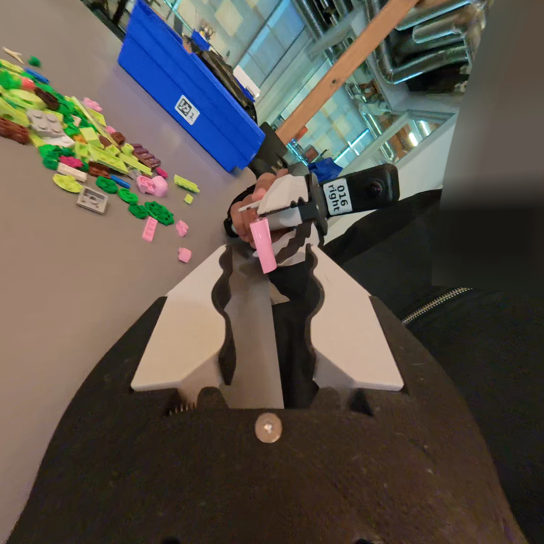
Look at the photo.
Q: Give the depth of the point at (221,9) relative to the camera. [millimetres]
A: 4779 mm
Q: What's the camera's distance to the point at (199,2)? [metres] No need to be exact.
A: 4.66 m
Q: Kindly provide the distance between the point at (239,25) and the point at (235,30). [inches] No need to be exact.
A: 5 in
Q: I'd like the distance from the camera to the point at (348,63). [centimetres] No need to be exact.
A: 231 cm
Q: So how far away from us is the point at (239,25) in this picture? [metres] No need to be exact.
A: 4.96 m
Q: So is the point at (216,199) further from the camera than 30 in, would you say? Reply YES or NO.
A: NO
